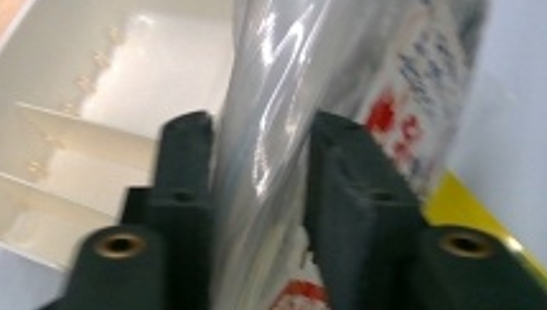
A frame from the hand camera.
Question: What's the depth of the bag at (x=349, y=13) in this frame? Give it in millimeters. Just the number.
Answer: 102

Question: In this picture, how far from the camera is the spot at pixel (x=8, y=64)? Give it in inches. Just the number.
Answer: 13.2

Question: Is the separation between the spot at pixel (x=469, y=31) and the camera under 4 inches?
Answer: No.

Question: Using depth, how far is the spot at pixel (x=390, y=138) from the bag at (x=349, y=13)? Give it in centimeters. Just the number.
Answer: 4.8

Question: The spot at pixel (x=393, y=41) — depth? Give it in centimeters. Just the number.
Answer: 12.4

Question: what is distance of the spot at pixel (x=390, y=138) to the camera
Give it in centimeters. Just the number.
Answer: 14.2

